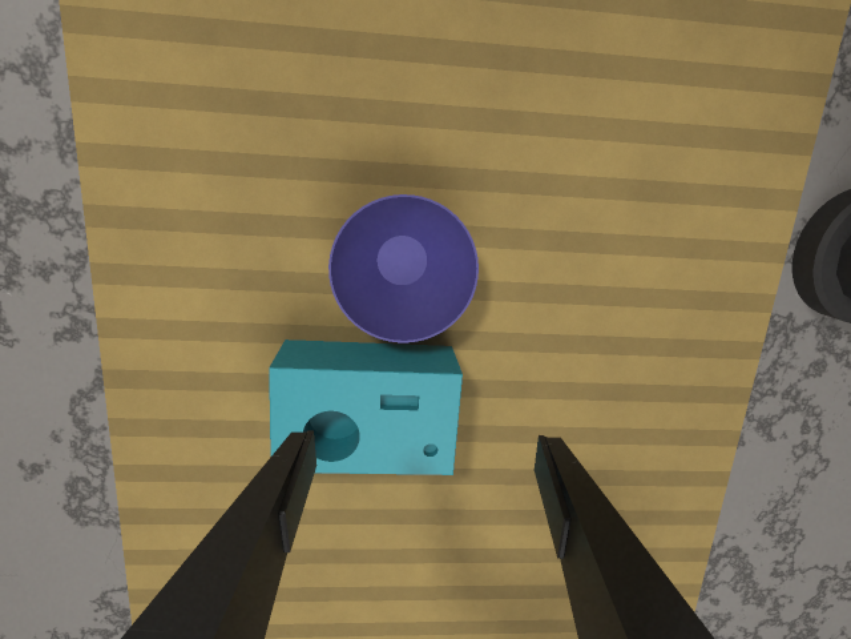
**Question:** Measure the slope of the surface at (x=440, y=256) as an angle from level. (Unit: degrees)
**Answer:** 51

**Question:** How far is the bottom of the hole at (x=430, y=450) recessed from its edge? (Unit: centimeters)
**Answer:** 0.5

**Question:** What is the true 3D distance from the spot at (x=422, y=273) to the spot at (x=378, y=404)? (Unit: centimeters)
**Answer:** 8.7

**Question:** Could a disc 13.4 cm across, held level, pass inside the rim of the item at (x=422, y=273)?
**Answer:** no

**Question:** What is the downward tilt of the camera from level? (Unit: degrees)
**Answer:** 73

